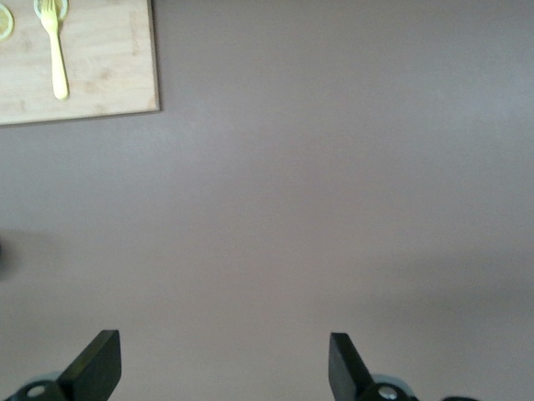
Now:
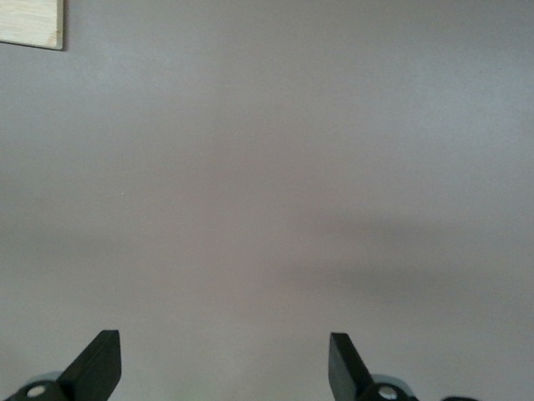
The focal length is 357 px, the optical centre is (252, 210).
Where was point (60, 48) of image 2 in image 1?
[157, 109]
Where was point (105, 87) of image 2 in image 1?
[199, 135]
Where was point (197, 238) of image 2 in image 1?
[304, 261]
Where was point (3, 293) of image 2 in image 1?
[127, 346]
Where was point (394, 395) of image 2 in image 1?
on the gripper
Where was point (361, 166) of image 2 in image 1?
[459, 158]
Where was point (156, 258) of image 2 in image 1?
[267, 288]
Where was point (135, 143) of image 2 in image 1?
[233, 180]
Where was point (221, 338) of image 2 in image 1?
hidden
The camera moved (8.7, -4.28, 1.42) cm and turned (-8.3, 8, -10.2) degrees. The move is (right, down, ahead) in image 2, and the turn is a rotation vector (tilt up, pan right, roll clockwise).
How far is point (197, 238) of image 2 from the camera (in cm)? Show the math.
Same point in image 1: (304, 261)
Lens distortion: small
Without the rotation = (304, 261) rotated by (8.3, -8, 10.2) degrees = (249, 213)
Parallax in x = 249 - 197 = 52 px
Pixels from centre = 249 - 252 = -3 px
Depth = (focal length × move right - pixels from centre × move ahead) / parallax = (357 × 8.7 - (-3) × 1.42) / 52 = (3105.9 - (-4.26)) / 52 = 3110.16 / 52 = 59.8 cm
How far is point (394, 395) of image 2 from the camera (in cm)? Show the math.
Same point in image 1: it moves with the camera, so can't triangulate
Estimated depth ≈ 10.2 cm
